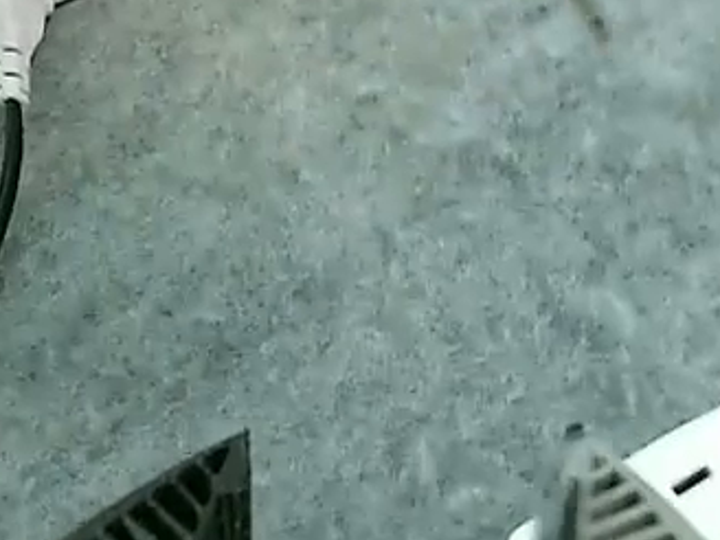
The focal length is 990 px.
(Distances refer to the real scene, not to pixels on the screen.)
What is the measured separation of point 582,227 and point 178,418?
0.308 feet

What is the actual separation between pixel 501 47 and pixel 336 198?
5.0 cm

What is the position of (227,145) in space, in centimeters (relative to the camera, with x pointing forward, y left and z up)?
(24.0, 3.2, 3.0)

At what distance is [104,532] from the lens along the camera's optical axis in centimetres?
10.6

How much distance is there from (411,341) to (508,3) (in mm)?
83

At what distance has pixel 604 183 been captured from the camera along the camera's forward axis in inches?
8.07

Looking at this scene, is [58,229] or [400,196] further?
[58,229]

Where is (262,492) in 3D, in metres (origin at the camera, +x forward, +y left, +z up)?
(0.200, 0.020, -0.046)

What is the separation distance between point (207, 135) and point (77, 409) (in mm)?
74

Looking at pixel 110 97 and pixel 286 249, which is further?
pixel 110 97

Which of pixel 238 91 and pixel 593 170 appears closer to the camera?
pixel 593 170

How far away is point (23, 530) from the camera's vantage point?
0.21 m

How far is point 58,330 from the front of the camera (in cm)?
23.4

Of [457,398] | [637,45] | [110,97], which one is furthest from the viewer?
[110,97]

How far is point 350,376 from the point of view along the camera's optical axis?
205 millimetres

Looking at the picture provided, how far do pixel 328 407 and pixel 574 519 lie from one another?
0.10m

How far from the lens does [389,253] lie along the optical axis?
214 mm

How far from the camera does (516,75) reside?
22.2 centimetres

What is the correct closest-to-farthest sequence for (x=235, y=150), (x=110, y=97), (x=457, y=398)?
(x=457, y=398)
(x=235, y=150)
(x=110, y=97)

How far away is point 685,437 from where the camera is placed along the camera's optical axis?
0.532 ft

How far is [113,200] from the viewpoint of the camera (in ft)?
0.80

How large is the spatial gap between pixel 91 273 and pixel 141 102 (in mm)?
48

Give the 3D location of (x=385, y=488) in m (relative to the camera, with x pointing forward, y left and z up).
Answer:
(0.193, -0.005, -0.043)
